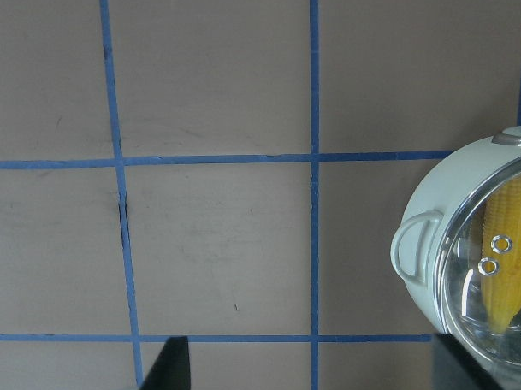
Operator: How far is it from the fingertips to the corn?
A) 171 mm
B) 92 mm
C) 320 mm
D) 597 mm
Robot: C
